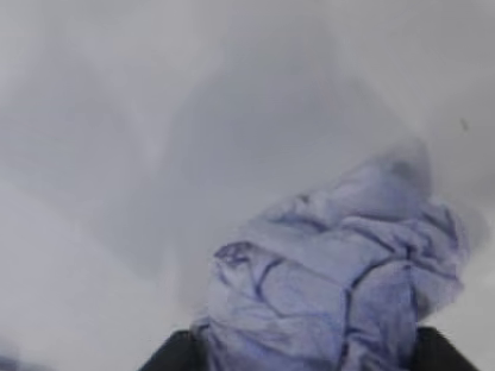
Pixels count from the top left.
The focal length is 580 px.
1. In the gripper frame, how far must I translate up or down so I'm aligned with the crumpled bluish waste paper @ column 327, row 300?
Up by 0.6 inches.
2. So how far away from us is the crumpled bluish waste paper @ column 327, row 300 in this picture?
4.2 inches.
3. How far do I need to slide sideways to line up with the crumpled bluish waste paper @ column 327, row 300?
Right by 0.2 inches.
